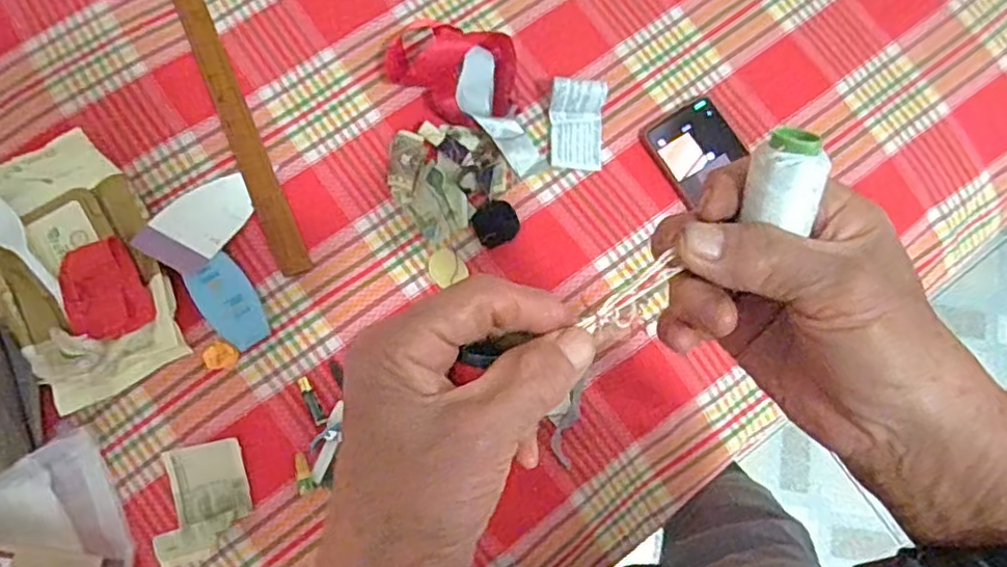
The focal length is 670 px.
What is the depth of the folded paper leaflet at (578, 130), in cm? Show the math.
Opposite edges: (580, 79), (572, 170)
Actual size ~ 8.2 cm
Size in pixels = sqrt((580 - 572)**2 + (170 - 79)**2) = 91 px
Depth = focal length * actual size / size in pixels = 670 * 8.2 / 91 = 60.4 cm
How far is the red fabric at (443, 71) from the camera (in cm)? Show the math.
Opposite edges: (382, 71), (516, 71)
Actual size ~ 11.9 cm
Size in pixels = 516 - 382 = 134 px
Depth = focal length * actual size / size in pixels = 670 * 11.9 / 134 = 59.5 cm
